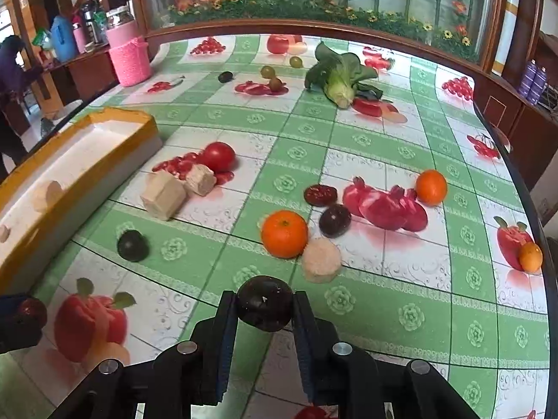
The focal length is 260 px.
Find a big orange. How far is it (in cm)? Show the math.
Location: (285, 233)
Endpoints: (284, 209), (284, 259)
Span in pixels = 259 − 209 = 50 px
Physical span ≈ 3.5 cm
Depth = focal length × physical span / span in pixels = 260 × 3.5 / 50 = 18.2 cm
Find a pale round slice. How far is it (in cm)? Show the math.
Location: (320, 261)
Endpoints: (321, 236), (321, 282)
Span in pixels = 282 − 236 = 46 px
Physical span ≈ 3.3 cm
Depth = focal length × physical span / span in pixels = 260 × 3.3 / 46 = 18.7 cm
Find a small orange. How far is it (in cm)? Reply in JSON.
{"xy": [431, 187], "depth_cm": 20.4}
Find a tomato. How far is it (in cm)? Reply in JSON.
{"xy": [218, 156], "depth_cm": 23.7}
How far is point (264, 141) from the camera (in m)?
0.283
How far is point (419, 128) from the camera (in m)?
0.306
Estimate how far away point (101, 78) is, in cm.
116.6
